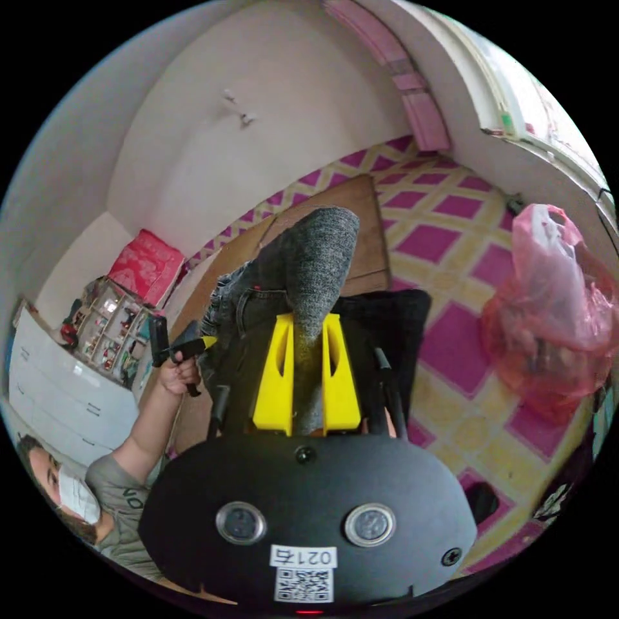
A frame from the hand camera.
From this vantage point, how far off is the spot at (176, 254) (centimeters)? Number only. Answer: 219.1
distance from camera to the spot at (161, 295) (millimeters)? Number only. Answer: 2037
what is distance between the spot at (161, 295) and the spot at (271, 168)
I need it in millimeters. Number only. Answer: 2151
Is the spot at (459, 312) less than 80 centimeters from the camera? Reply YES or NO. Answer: YES
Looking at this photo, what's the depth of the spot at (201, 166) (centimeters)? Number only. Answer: 122.0
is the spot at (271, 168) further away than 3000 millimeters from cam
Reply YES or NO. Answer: NO
